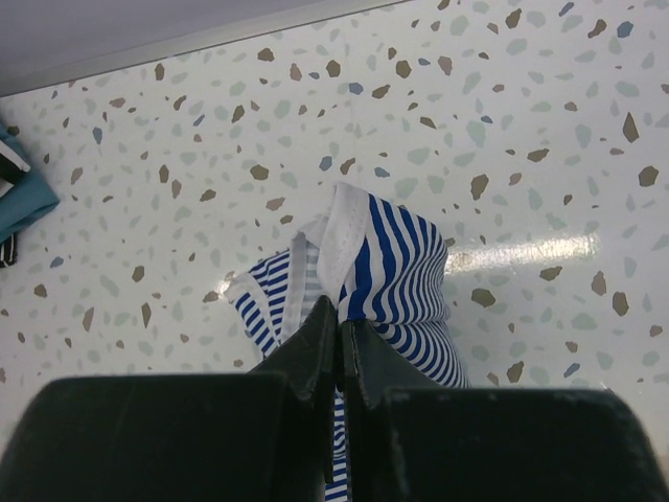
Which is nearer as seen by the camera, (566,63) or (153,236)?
(566,63)

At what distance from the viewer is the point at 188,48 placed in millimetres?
457

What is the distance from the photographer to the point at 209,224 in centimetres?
43.2

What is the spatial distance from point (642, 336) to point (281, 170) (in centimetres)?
36.0

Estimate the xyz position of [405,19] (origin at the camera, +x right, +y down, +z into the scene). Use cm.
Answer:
(6.2, -23.7, 40.6)

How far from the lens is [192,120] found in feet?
1.464

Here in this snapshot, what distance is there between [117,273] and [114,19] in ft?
0.903

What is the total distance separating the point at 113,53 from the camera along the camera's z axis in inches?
18.92

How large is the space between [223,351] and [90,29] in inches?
15.14

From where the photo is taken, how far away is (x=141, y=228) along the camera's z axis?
1.473 feet

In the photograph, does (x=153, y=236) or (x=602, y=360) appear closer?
(x=602, y=360)

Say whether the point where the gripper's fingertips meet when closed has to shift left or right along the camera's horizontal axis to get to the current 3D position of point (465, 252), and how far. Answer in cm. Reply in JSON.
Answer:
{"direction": "right", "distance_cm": 11.4}

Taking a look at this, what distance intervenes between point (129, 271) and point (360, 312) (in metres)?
0.395

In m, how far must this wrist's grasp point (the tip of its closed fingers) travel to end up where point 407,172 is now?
0.272

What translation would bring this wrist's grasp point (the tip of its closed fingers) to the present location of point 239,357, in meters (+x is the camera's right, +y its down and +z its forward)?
(-0.102, 0.082, 0.264)

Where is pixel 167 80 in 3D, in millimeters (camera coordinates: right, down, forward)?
(-196, -199, 457)

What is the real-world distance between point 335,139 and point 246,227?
127 mm

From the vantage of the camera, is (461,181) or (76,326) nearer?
(461,181)

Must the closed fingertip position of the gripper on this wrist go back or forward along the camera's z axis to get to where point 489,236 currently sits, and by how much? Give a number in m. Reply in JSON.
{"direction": "forward", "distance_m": 0.225}

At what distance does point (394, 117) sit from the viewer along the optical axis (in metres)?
0.401

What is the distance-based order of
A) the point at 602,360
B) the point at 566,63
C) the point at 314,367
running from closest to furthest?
the point at 314,367 → the point at 602,360 → the point at 566,63

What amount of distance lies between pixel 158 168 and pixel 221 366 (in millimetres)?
225

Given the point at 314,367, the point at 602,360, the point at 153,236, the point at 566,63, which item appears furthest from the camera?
the point at 153,236

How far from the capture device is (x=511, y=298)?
1.202 feet

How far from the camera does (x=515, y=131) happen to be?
1.236 ft

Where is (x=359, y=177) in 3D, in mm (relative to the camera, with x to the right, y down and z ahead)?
(16, -78, 403)

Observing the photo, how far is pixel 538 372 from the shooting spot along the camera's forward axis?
0.357 m
